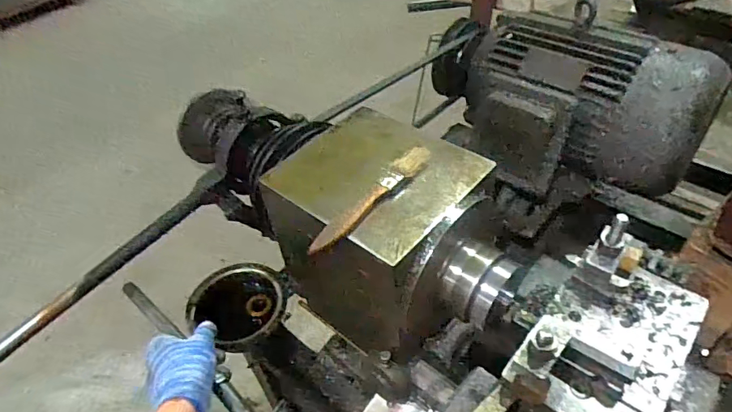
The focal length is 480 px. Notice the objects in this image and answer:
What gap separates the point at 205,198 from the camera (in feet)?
1.94

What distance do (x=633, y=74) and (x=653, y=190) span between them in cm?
14.6

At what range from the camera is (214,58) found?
3.808ft

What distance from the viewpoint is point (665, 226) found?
780 millimetres

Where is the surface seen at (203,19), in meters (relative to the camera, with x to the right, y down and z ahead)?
(-0.381, -0.438, 1.128)

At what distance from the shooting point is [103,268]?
52.9cm

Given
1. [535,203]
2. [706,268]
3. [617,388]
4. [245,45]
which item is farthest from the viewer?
[245,45]

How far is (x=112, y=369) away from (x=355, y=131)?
1.49 metres

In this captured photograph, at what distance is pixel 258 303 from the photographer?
68.3 centimetres

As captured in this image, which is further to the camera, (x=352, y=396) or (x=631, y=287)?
(x=352, y=396)

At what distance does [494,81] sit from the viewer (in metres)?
0.62

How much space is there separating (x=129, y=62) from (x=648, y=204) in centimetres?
96.8

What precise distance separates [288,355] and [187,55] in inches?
29.24

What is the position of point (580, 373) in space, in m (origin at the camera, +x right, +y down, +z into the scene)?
(0.179, 0.139, 0.402)

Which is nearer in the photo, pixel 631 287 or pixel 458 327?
pixel 631 287

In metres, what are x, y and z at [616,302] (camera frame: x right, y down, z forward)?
(0.232, 0.089, 0.445)

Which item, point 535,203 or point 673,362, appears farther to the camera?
point 535,203

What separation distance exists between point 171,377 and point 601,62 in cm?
60.3

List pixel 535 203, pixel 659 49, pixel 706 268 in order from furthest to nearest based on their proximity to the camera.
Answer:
pixel 535 203 → pixel 659 49 → pixel 706 268

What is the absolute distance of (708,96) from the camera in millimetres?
542

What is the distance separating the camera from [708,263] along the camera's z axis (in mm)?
521

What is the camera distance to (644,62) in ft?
1.90

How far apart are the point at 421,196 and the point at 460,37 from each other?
0.43 meters
